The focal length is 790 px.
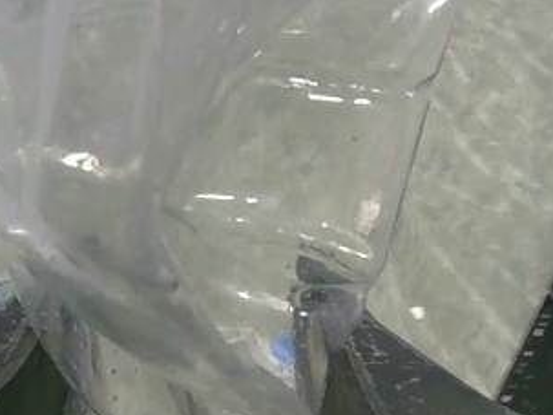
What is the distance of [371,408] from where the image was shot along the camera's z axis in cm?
8.1

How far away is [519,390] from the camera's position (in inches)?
21.71

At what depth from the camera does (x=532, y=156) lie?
26.72 inches

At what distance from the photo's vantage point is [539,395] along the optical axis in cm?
55.2

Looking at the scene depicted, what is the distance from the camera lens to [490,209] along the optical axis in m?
0.64

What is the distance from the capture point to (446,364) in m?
0.55

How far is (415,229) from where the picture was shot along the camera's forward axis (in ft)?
2.01
